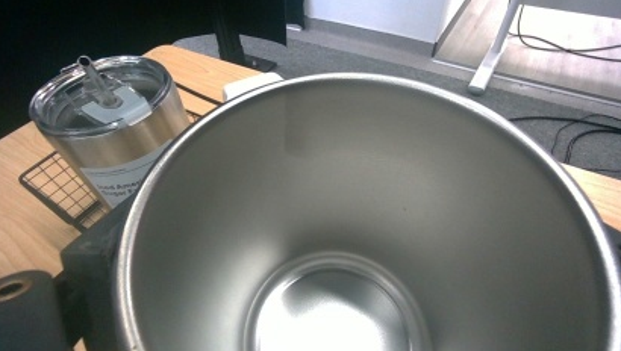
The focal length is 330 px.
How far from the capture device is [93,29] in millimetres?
968

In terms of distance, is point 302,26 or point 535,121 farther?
point 302,26

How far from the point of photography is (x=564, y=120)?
1.413m

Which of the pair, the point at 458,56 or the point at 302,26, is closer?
the point at 458,56

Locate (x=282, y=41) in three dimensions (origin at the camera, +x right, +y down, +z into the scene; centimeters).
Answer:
(-12.1, -58.0, 141.2)

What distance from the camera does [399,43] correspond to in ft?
5.688

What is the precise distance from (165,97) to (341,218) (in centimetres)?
15.7

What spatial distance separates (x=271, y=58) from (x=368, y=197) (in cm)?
188.3

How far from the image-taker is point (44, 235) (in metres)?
0.340

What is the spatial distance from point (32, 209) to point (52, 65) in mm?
762

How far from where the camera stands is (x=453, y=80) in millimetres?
1624

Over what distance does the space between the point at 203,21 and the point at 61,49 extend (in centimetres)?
59.6

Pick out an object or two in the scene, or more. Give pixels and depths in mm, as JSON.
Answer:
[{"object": "lidless steel tumbler", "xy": [373, 218], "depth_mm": 111}, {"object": "lidded tumbler", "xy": [111, 120], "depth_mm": 193}]

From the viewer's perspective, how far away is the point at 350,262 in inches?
4.86

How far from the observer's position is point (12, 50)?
81.9cm

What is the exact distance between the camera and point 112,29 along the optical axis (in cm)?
102.2

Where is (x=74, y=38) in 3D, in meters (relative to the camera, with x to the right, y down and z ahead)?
(-0.682, -0.398, 0.935)

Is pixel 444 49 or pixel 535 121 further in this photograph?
pixel 444 49
